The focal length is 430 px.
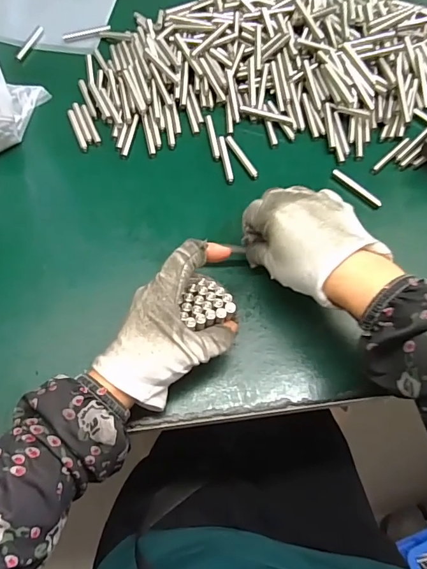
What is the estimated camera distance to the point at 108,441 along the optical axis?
0.287m

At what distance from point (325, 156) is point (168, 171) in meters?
0.166

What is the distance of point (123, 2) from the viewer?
0.576m

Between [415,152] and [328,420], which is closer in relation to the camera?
[415,152]

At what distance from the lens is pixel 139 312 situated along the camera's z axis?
0.310m

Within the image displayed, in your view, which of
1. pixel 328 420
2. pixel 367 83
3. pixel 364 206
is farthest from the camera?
pixel 328 420

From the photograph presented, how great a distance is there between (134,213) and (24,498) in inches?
10.63

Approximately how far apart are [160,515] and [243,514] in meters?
0.094

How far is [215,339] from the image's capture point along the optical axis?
0.317 metres

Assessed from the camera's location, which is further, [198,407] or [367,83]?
[367,83]

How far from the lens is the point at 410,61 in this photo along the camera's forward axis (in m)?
0.498

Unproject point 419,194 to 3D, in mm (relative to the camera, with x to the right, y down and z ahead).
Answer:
(207, -89, 440)

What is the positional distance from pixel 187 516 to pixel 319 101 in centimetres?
48.2

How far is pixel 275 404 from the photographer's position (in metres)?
0.344

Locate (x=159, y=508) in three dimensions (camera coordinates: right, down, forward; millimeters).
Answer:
(-60, 252, 468)

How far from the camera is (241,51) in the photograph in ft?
1.640

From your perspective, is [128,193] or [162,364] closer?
[162,364]

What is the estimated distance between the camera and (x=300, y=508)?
487mm

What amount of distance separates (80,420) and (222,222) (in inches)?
8.96

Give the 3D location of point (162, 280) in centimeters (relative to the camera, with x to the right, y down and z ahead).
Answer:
(-3.8, -0.2, 31.4)

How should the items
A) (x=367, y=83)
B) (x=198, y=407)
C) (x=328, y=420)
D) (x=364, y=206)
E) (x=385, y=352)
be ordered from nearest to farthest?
(x=385, y=352), (x=198, y=407), (x=364, y=206), (x=367, y=83), (x=328, y=420)

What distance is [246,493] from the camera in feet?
1.638

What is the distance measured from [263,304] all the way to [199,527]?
0.266 m
